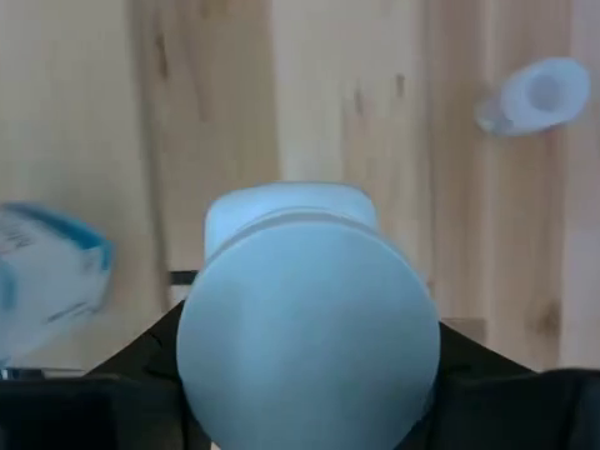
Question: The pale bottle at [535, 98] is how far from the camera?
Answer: 18.9 centimetres

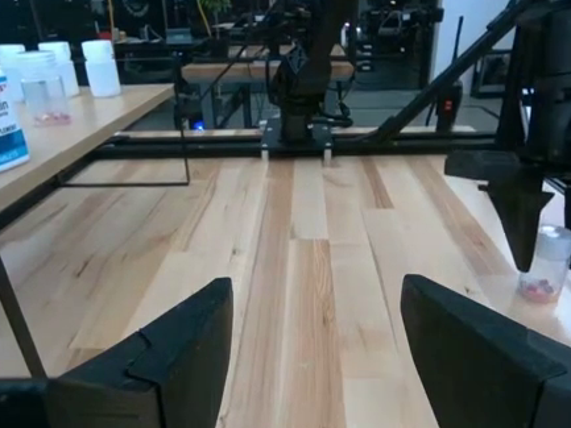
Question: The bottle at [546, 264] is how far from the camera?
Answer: 35.8 centimetres

